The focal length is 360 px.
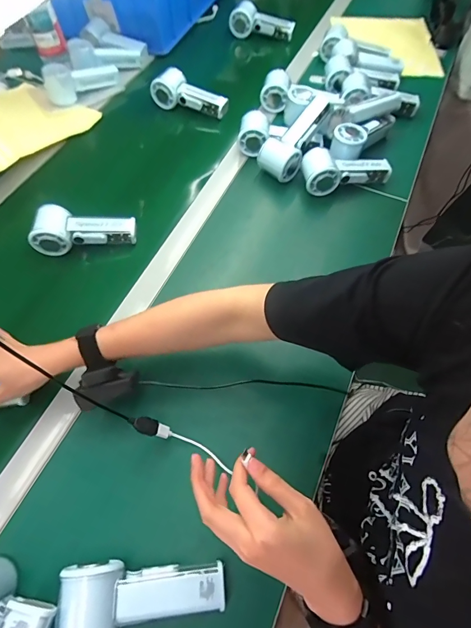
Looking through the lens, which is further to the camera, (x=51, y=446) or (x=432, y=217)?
(x=432, y=217)

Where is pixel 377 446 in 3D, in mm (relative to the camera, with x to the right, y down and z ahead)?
(201, 187, 514)

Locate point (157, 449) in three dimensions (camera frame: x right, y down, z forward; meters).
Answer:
(-0.096, 0.168, 0.451)

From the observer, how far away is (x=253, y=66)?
3.384 feet

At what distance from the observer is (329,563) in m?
0.282

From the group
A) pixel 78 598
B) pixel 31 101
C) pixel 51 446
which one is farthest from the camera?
pixel 31 101

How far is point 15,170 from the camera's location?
0.643m

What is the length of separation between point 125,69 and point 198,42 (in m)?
0.332

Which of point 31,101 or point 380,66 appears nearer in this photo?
point 31,101

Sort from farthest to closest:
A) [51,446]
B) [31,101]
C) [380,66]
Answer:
1. [380,66]
2. [31,101]
3. [51,446]

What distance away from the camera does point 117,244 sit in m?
0.588

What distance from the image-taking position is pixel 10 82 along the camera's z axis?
2.751ft

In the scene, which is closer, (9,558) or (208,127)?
(9,558)

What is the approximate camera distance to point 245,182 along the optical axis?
25.65 inches

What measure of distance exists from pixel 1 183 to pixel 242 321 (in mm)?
549

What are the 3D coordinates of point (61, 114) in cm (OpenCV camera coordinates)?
(-35.0, -40.2, 73.2)

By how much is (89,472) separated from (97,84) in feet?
2.558

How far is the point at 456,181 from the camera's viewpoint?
3.707 feet

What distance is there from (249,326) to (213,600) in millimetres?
266

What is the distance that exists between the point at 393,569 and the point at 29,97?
1.014 m

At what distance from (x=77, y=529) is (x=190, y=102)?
77.6 centimetres

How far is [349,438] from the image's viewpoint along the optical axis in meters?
0.547

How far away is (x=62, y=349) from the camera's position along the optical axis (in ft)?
1.349
